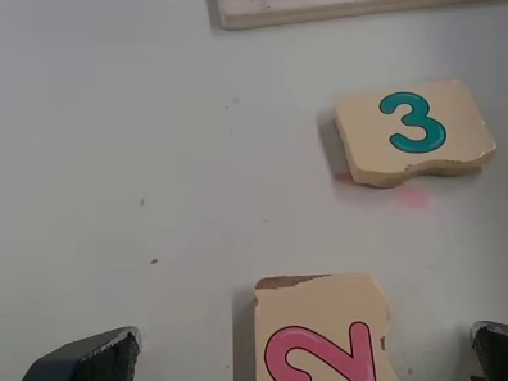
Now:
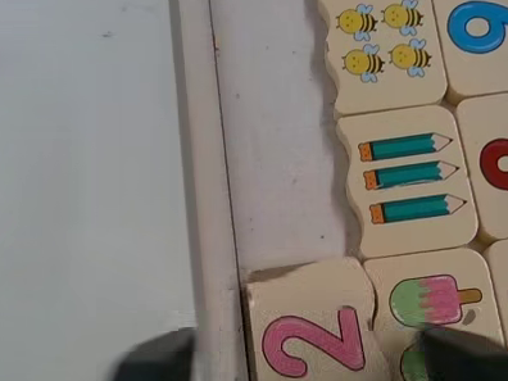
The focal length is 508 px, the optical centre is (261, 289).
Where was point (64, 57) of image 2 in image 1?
out of view
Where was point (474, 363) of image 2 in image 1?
on the gripper
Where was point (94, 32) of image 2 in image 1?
out of view
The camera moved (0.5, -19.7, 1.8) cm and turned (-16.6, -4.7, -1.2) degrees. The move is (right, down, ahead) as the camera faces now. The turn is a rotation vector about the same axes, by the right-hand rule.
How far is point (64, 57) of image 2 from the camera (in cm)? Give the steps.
Match in image 1: out of view, so can't triangulate
Estimated depth ≈ 13.6 cm
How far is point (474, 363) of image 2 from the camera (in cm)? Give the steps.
Match in image 1: it moves with the camera, so can't triangulate
Estimated depth ≈ 7.6 cm
